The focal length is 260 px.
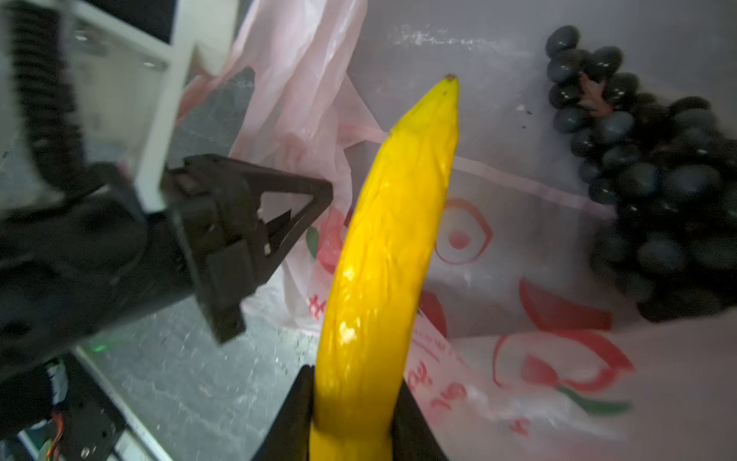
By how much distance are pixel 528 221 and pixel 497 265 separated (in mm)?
38

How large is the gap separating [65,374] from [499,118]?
0.480 metres

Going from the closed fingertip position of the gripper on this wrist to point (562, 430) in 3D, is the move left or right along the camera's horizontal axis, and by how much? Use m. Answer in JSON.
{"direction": "right", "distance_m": 0.099}

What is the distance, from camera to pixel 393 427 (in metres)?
0.075

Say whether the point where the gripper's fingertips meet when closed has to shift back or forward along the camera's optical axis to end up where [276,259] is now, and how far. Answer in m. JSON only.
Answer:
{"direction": "forward", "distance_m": 0.063}

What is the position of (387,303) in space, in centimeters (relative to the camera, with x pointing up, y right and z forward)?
(-2.0, 1.0, 7.6)

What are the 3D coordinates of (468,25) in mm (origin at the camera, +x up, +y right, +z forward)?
(158, 96, 212)

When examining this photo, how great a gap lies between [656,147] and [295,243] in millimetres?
231

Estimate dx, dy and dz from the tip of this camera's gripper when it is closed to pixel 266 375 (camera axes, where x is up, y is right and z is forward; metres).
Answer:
(-0.071, -0.076, 0.138)

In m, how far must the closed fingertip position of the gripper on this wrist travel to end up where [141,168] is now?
0.107

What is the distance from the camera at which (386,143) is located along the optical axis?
8.5 cm

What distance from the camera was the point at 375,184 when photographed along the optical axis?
3.20 inches

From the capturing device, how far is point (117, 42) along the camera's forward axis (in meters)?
0.085

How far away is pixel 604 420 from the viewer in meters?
0.116

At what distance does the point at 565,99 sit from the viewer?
0.181 metres

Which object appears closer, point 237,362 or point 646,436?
point 646,436

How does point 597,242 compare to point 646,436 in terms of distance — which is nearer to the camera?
point 646,436

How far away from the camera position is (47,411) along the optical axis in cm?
26.1

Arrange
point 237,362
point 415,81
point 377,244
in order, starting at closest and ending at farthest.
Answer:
point 377,244 < point 415,81 < point 237,362

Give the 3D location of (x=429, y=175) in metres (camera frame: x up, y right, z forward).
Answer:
(0.016, 0.024, 0.079)

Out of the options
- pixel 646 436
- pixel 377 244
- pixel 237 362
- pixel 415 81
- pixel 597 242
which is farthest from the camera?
pixel 237 362

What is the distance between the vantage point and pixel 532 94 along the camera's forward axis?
19.9 centimetres

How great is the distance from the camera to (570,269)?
18.6cm

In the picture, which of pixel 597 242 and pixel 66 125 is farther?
pixel 597 242

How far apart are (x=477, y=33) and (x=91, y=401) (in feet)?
1.605

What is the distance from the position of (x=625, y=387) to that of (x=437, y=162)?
0.138 m

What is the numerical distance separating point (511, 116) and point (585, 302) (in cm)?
13.9
